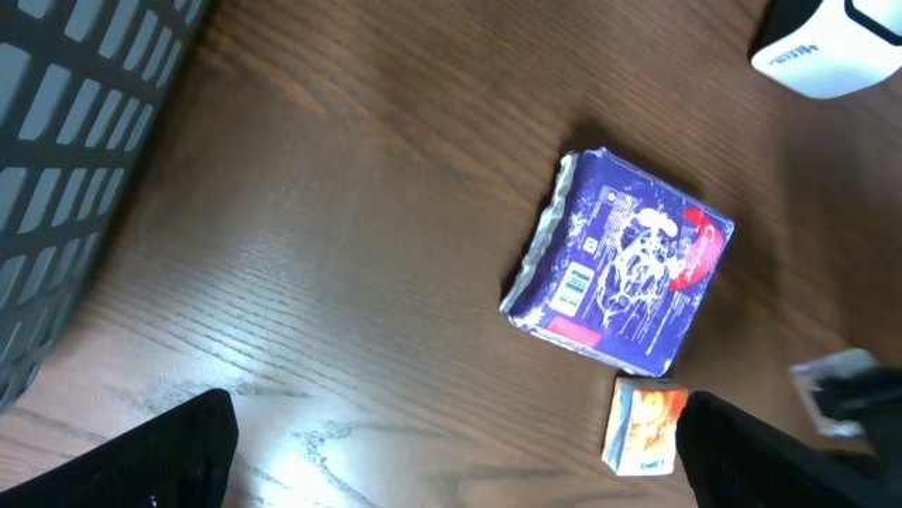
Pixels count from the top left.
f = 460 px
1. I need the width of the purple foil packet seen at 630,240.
About 12.4cm
